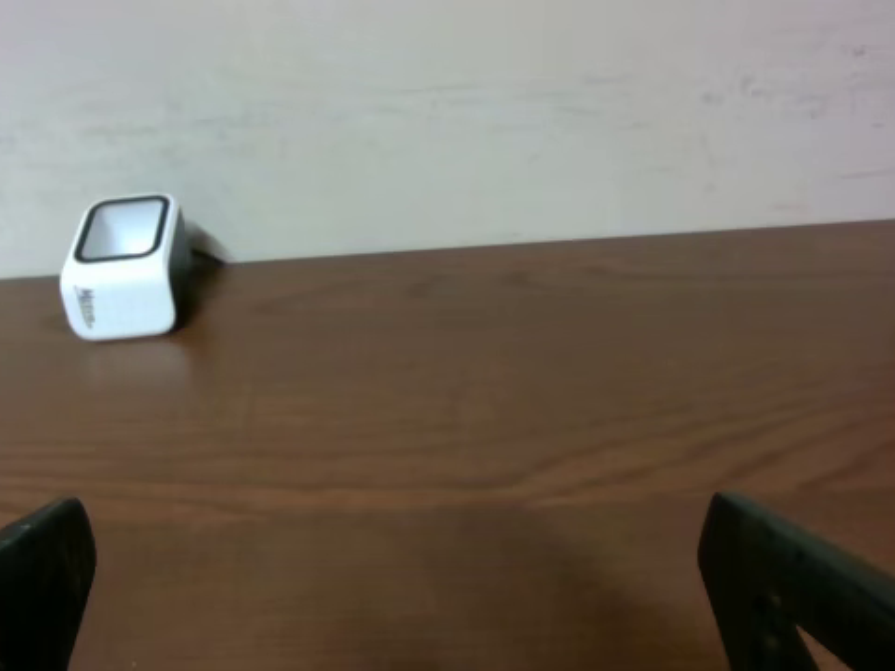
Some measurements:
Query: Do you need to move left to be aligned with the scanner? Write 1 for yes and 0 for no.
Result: 1
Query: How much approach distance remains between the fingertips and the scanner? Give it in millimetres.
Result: 386
